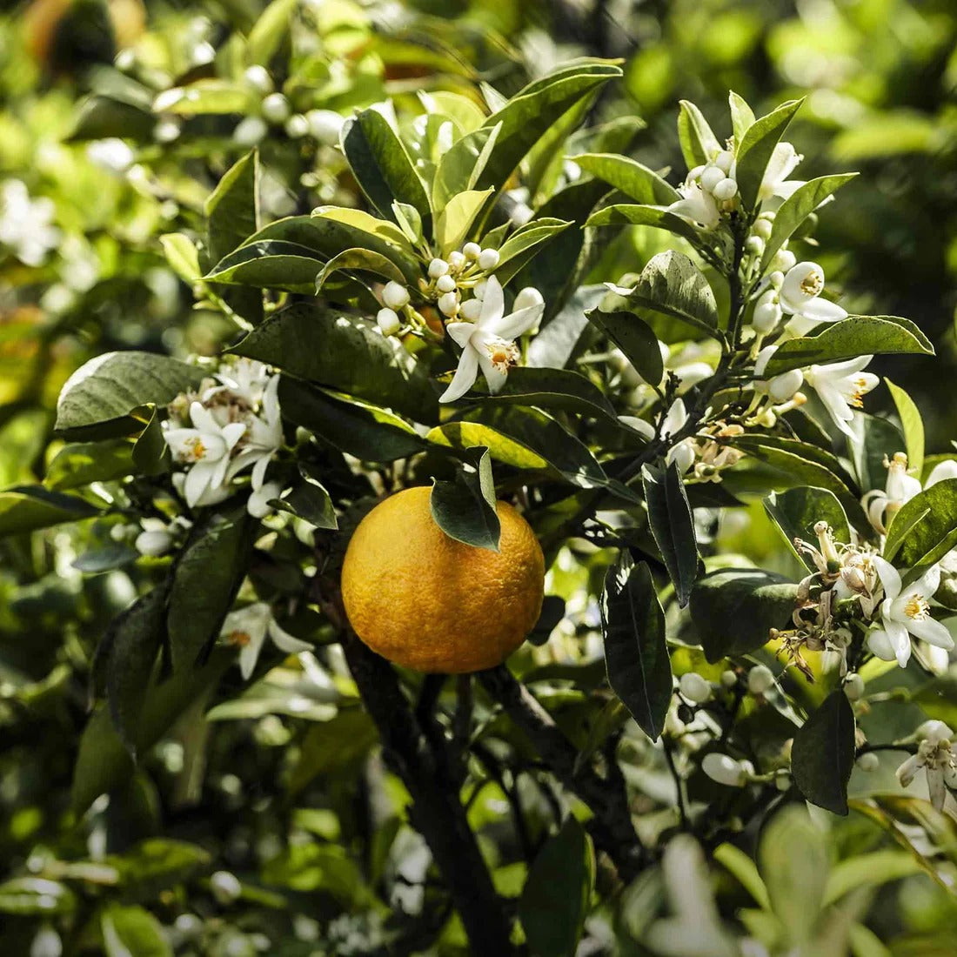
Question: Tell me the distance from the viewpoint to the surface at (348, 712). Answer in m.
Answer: The depth at the surface at (348, 712) is 0.766 metres.

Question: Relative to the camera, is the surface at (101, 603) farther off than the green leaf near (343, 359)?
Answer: yes

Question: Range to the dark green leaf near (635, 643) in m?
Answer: The distance from the camera to the dark green leaf near (635, 643) is 0.573 metres.

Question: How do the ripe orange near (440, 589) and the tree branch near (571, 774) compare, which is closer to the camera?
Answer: In the comparison between the ripe orange near (440, 589) and the tree branch near (571, 774), the closer to the camera is the ripe orange.

